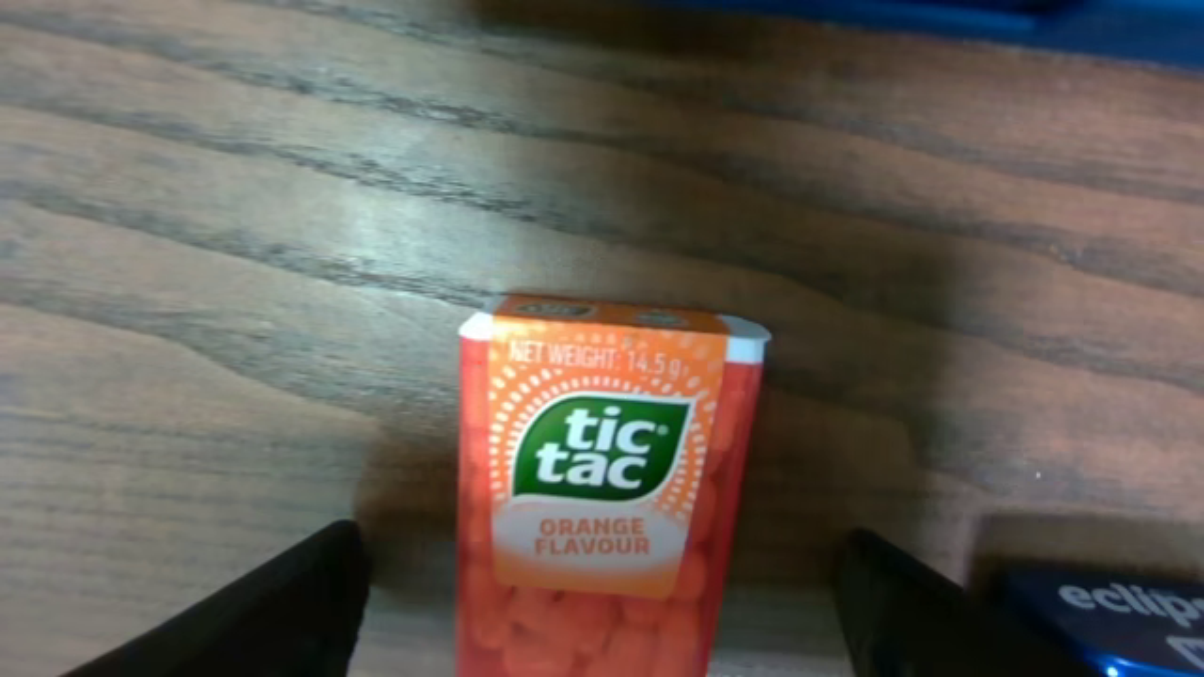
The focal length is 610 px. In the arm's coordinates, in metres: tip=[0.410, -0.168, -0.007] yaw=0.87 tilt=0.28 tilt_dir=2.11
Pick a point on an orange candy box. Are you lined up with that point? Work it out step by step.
Orange candy box: pixel (606, 469)
Where the gripper would land: (590, 565)
Error right in the image ≈ 0.002 m
Error up in the image ≈ 0.021 m
Image right, in the arm's axes = (cos(yaw), sin(yaw)) = (cos(0.87), sin(0.87)) = (0.645, 0.764)
Image up, in the arm's axes = (-sin(yaw), cos(yaw)) = (-0.764, 0.645)
Move = error right × image right + error up × image up = 0.002 × (0.645, 0.764) + 0.021 × (-0.764, 0.645) = (-0.015, 0.015) m
Target = tip + move = (0.410, -0.168) + (-0.015, 0.015) = (0.395, -0.153) m
Distance to move = √((-0.015)² + 0.015²) = 0.021 m
Lined up (within 0.02 m)? 0.021 ≥ 0.02, so no
